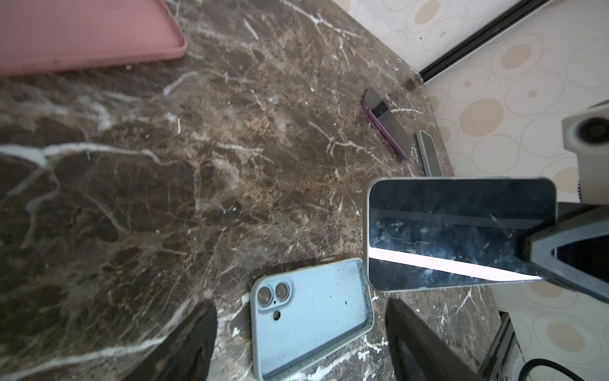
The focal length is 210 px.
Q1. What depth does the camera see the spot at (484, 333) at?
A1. 45 centimeters or so.

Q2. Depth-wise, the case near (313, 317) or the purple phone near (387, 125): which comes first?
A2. The case is nearer the lens.

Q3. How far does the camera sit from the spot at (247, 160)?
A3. Looks like 21 centimeters.

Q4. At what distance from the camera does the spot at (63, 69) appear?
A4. It's about 14 centimeters away.

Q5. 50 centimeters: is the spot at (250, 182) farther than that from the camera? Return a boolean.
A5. false

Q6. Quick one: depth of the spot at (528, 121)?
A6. Its depth is about 56 centimeters.

